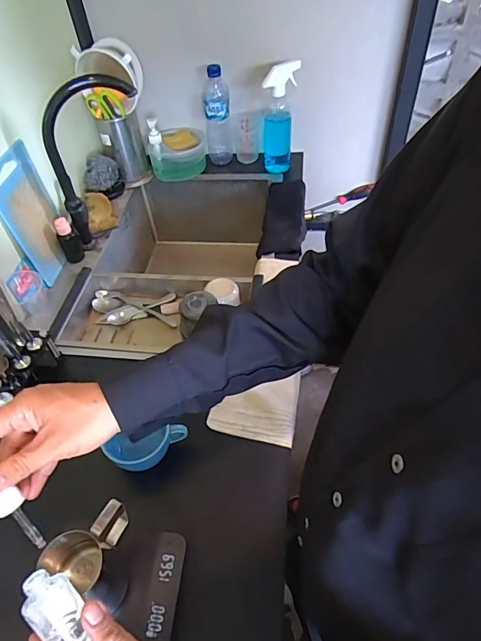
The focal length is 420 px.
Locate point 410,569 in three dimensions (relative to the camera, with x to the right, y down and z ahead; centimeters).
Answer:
(10.7, 15.8, 27.1)

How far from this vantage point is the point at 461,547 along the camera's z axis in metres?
0.218

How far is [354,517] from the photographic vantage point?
0.322m

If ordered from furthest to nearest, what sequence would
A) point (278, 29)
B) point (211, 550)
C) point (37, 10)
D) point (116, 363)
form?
point (278, 29) → point (37, 10) → point (116, 363) → point (211, 550)

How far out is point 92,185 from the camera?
102.8 cm

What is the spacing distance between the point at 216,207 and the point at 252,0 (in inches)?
18.51

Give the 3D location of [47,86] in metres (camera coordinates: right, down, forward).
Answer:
(-0.472, -0.570, 1.020)

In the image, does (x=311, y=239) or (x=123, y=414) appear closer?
(x=123, y=414)

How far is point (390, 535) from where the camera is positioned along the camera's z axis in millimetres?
287

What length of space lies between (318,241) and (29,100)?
0.868 metres

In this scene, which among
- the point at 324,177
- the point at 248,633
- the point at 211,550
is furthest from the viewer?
the point at 324,177

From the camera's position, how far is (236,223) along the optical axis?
1.210 metres

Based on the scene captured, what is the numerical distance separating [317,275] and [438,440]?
0.215 m

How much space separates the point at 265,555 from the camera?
20.37 inches

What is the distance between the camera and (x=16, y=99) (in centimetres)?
100.8

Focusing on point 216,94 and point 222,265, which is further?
point 222,265

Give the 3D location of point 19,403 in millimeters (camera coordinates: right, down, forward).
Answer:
(-193, 72, 357)

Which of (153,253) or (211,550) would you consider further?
(153,253)

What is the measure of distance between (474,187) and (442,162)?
49 mm

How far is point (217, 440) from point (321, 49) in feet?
3.126

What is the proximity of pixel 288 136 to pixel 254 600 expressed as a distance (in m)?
1.017

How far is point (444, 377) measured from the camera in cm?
22.9

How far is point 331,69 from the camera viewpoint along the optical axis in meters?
1.091
